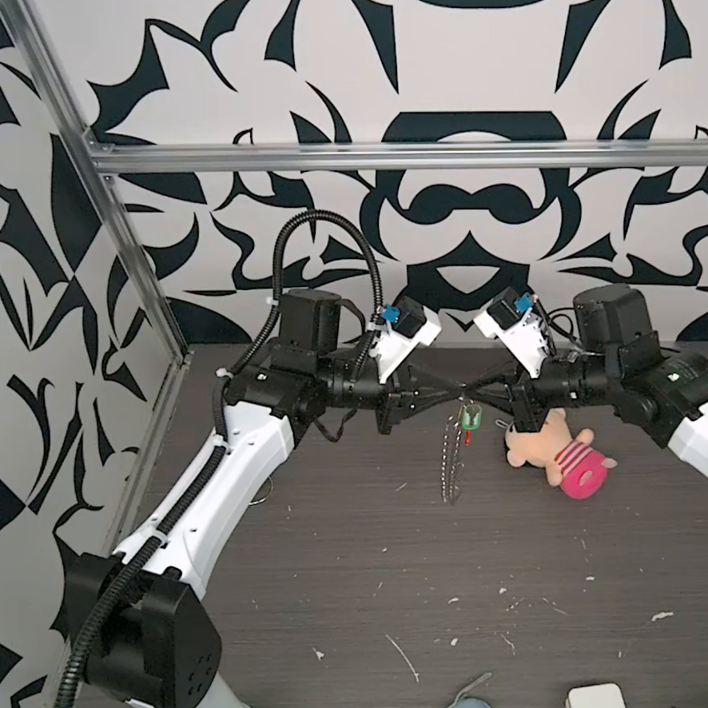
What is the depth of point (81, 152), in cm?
93.5
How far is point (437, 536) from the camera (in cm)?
96.7
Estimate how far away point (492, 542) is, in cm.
96.7
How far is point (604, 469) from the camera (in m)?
0.990
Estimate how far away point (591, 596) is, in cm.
91.9
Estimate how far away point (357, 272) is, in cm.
118.0
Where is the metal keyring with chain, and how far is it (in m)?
(451, 436), 0.791 m
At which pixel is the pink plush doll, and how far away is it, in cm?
(571, 464), 98.7 cm
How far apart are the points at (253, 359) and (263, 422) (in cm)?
11.0
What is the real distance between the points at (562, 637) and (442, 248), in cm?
69.3
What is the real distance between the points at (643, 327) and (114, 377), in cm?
91.0
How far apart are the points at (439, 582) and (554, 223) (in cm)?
64.8
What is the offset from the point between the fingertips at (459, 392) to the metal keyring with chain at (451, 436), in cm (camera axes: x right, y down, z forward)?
-0.8, 5.6, 5.9
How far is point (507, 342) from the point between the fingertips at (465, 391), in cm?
10.8
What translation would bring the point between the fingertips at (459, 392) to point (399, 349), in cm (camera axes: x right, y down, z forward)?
-6.7, -4.5, -7.4
